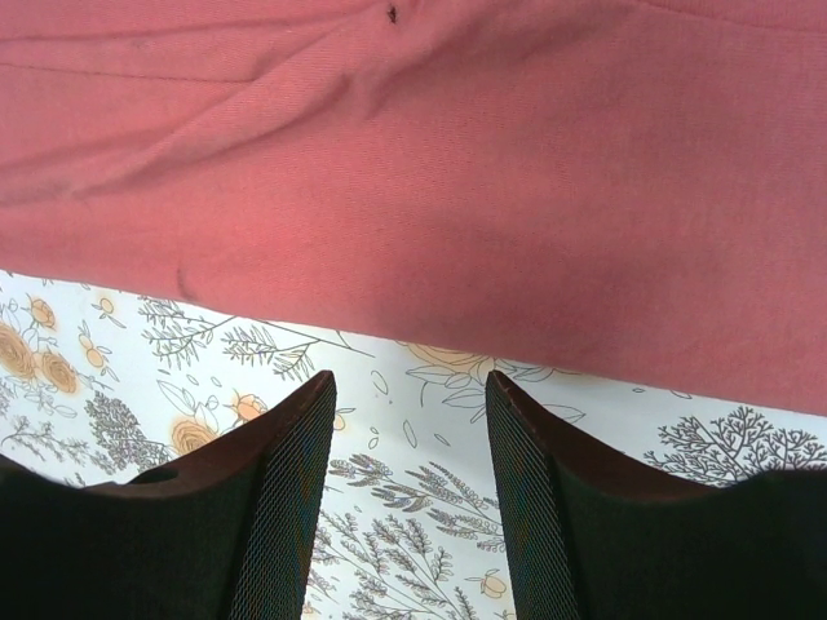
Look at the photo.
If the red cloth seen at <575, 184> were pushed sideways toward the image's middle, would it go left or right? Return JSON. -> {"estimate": "left"}
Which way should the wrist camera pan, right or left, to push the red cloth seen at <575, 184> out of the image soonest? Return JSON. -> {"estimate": "left"}
